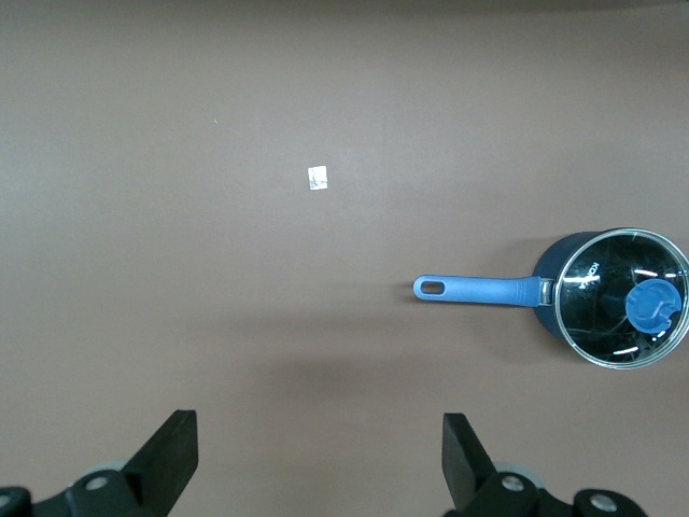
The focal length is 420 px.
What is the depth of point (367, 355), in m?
0.592
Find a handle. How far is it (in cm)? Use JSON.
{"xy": [434, 288], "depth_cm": 51.1}
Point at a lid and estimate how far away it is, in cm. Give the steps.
Location: (620, 290)
Opposite edges: (621, 229), (621, 367)
Apparent span = 367 - 229 = 138 px
Physical span ≈ 16.9 cm
Depth = focal length · physical span / apparent span = 420 · 16.9 / 138 = 51.4 cm
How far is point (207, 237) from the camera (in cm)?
58.1
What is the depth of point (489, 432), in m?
0.599
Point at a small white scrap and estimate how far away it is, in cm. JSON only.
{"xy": [317, 172], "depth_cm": 57.4}
